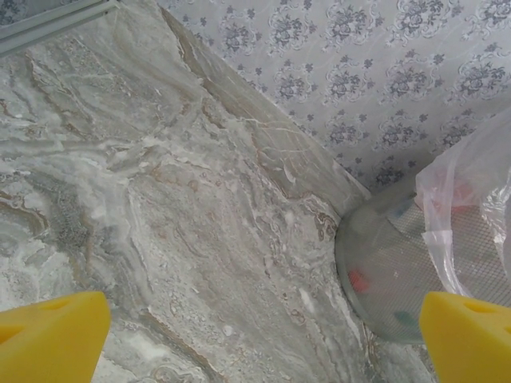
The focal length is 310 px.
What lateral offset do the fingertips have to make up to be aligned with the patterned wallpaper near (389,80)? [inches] Best guess: 7.1 in to the right.
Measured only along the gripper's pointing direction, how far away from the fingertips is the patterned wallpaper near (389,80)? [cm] 40.3 cm ahead.
